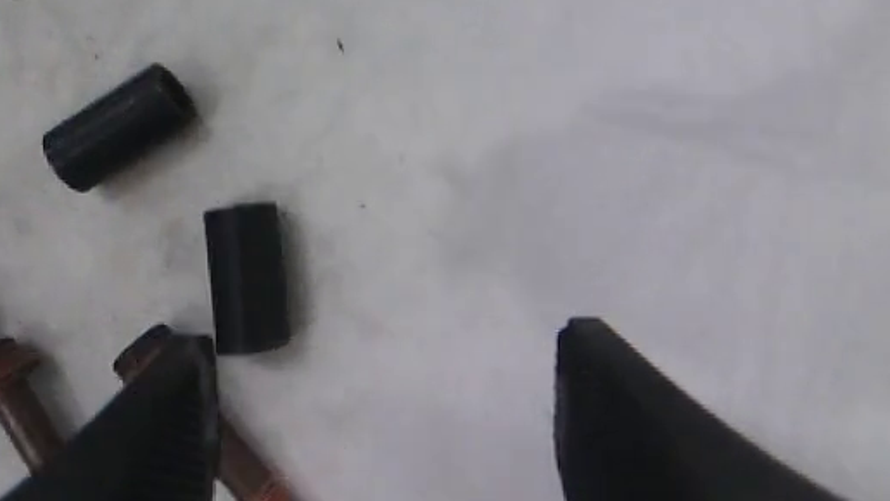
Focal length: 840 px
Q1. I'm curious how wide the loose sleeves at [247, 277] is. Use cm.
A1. ~1.8 cm

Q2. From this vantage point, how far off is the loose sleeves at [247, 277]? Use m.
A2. ~0.192 m

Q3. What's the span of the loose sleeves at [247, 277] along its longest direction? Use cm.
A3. ~3.3 cm

